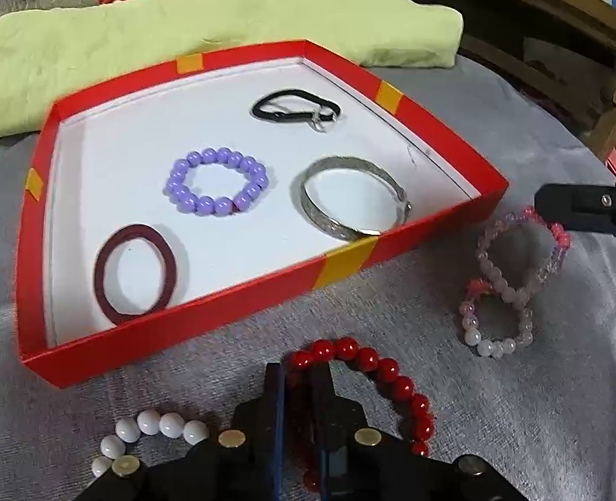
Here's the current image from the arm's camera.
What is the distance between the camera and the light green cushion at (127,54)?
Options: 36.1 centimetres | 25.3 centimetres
25.3 centimetres
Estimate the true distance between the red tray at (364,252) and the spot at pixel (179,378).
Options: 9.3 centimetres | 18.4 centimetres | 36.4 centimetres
9.3 centimetres
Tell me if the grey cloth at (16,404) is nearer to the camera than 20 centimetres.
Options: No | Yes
Yes
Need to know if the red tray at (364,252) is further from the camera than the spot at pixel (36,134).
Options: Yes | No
No
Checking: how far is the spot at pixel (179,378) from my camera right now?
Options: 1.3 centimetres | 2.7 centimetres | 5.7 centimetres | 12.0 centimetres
12.0 centimetres
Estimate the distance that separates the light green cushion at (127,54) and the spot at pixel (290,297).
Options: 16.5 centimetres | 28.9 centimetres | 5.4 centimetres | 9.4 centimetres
28.9 centimetres
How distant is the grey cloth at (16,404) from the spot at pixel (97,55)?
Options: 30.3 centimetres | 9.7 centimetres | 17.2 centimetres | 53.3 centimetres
30.3 centimetres
